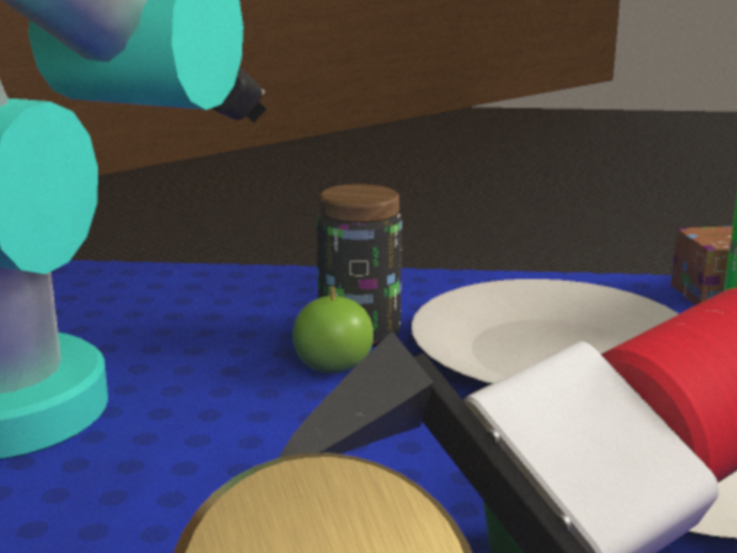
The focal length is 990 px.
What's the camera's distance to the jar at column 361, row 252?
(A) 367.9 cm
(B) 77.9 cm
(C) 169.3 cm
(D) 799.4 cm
(B)
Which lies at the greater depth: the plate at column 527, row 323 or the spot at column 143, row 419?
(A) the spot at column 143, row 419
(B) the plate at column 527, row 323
(B)
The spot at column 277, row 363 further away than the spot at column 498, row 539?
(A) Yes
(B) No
(A)
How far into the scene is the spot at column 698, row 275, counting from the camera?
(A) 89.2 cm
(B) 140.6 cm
(A)
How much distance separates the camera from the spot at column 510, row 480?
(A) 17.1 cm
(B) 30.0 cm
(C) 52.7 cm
(B)
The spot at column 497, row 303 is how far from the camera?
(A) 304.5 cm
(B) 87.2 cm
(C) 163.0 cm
(B)
